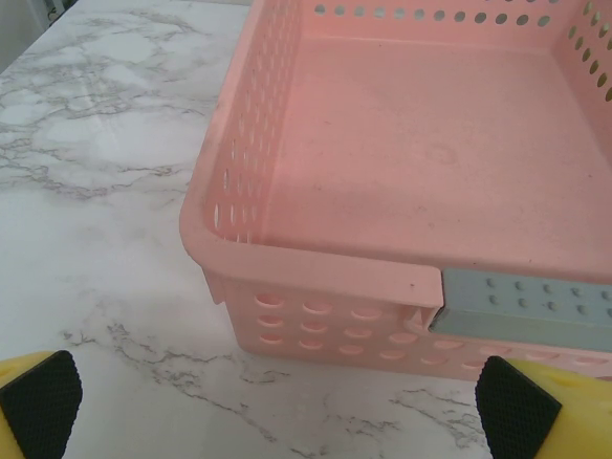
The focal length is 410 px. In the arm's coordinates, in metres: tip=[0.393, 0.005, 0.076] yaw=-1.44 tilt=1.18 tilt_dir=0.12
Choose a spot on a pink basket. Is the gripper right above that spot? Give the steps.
Pink basket: at (394, 141)
Where the gripper would land: (276, 447)
Offset right in the picture ~ 0.068 m
Offset up in the picture ~ 0.168 m
Picture right, in the arm's axes = (cos(yaw), sin(yaw)) = (cos(-1.44), sin(-1.44)) = (0.130, -0.991)
Picture up, in the arm's axes = (-sin(yaw), cos(yaw)) = (0.991, 0.130)
Move = offset right * picture right + offset up * picture up = 0.068 * (0.130, -0.991) + 0.168 * (0.991, 0.130) = (0.175, -0.046) m
Target = tip + move = (0.393, 0.005) + (0.175, -0.046) = (0.568, -0.041) m
Distance to move = sqrt(0.175**2 + (-0.046)**2) = 0.181 m
Lined up (within 0.02 m)? 0.181 >= 0.02, so no
